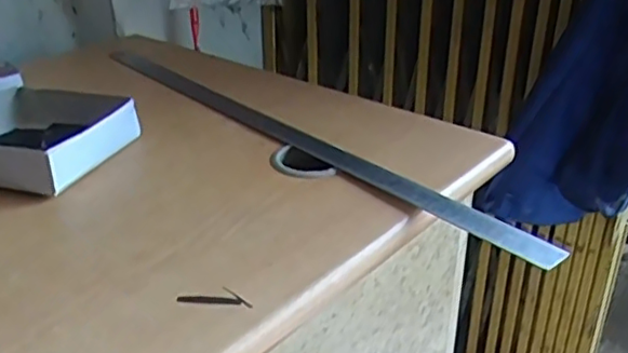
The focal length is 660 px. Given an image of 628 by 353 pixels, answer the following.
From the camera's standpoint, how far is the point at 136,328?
388mm

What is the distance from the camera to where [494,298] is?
42.93 inches

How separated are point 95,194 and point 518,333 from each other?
0.795 meters

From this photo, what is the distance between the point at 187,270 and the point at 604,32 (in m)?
0.620

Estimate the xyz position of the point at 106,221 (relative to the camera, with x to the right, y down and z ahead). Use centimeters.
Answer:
(-15.5, 3.4, 49.4)

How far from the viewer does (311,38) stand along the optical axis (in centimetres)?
115.8

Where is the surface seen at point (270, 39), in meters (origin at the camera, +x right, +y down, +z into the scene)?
(-0.078, -0.247, 1.187)

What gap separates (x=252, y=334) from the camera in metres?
0.383

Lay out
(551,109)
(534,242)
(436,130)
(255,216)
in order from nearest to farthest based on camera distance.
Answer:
(534,242) → (255,216) → (436,130) → (551,109)

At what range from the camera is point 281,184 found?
0.537 meters

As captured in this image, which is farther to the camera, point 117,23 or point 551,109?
point 117,23

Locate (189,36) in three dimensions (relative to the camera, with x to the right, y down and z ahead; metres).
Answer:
(-0.189, -0.214, 1.006)

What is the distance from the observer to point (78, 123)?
2.107 ft

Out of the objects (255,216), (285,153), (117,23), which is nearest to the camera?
(255,216)

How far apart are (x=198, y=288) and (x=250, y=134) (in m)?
0.239

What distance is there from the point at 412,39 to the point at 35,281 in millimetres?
776

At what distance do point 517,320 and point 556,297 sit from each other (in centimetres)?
8.7

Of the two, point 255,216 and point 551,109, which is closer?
point 255,216

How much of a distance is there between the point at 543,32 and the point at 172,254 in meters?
0.699

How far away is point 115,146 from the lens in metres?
0.582

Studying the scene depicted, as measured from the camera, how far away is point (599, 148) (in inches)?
31.93

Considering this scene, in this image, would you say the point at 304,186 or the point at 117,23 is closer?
the point at 304,186

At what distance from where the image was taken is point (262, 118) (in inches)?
25.82
